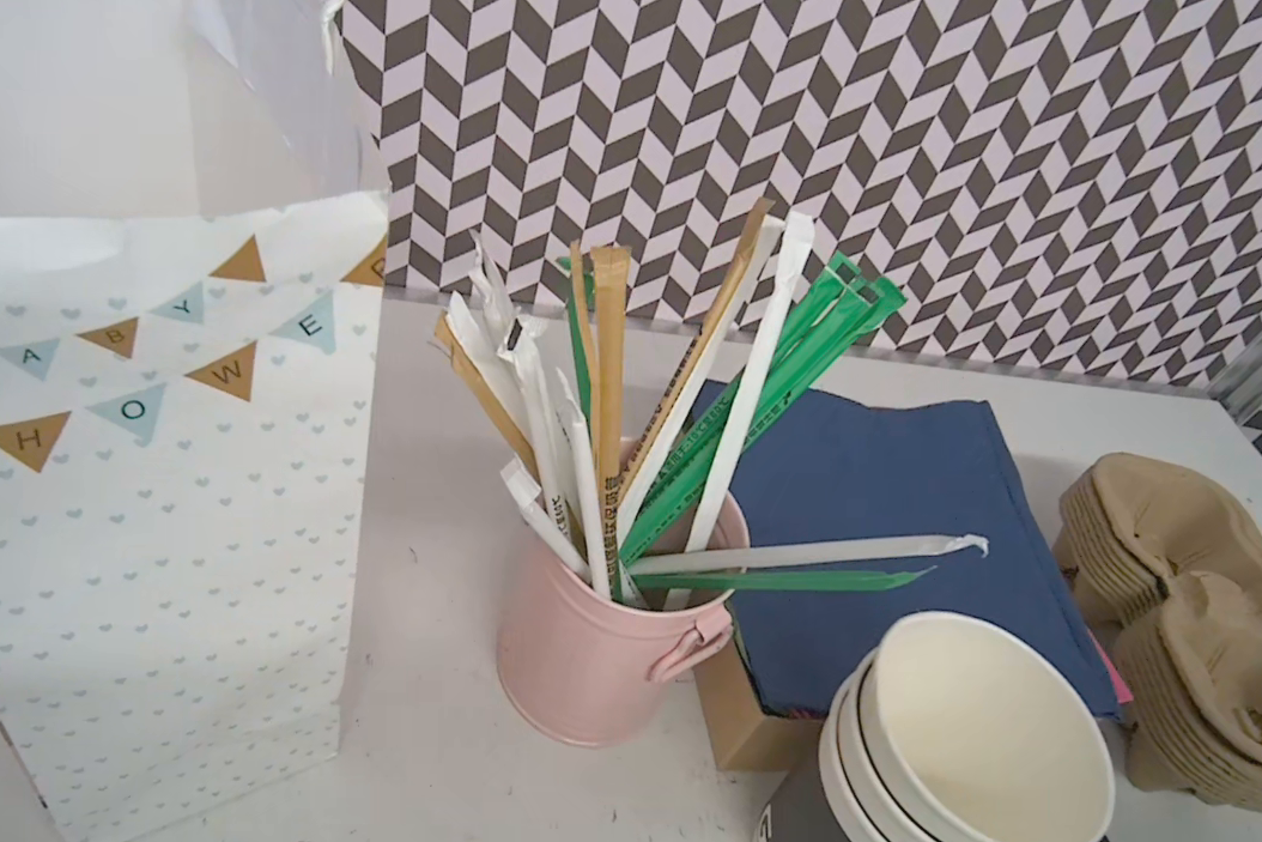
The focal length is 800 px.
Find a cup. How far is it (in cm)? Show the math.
Position in the image: (592, 656)
Endpoints: (501, 625), (678, 676)
Apparent size = √((678 − 501)² + (676 − 625)²) = 184 px
Physical size ≈ 8.4 cm
Distance = focal length × physical size ÷ apparent size = 800 × 8.4 ÷ 184 = 36.5 cm
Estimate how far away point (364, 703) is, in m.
0.395
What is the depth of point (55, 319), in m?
0.160
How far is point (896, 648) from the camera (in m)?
0.298
